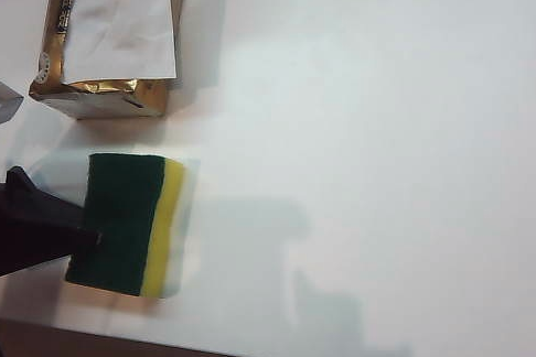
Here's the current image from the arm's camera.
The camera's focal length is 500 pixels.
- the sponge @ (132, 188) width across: 0.07 meters.
